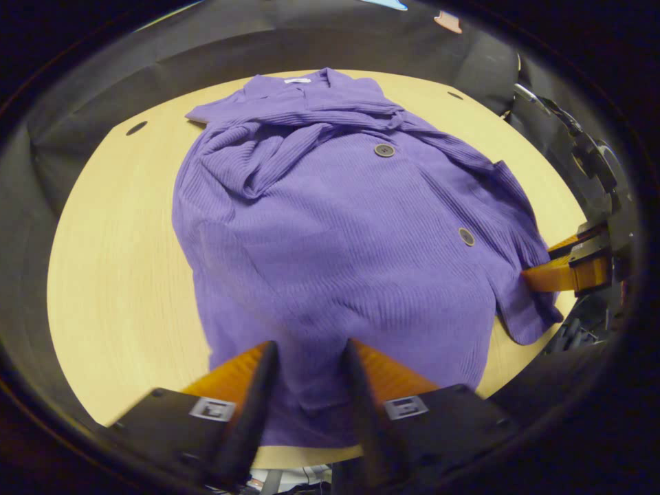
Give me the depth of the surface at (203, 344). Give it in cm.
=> around 13.6cm
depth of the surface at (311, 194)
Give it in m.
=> around 0.180m
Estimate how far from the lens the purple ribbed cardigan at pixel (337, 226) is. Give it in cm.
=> around 16.9cm
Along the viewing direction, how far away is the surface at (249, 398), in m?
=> around 0.067m
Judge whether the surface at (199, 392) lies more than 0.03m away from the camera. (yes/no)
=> yes
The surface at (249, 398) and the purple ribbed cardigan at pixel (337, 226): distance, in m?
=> around 0.142m
